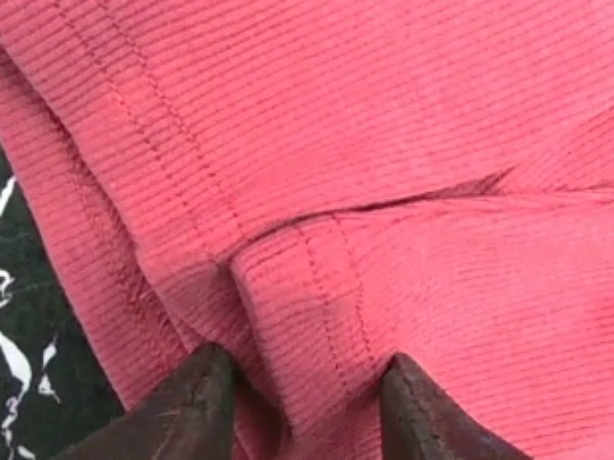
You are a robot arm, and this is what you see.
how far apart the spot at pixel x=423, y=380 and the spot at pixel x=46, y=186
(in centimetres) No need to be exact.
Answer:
7 centimeters
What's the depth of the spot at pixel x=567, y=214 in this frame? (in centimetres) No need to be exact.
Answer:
14 centimeters
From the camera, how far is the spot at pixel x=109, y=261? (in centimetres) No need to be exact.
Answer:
14 centimeters
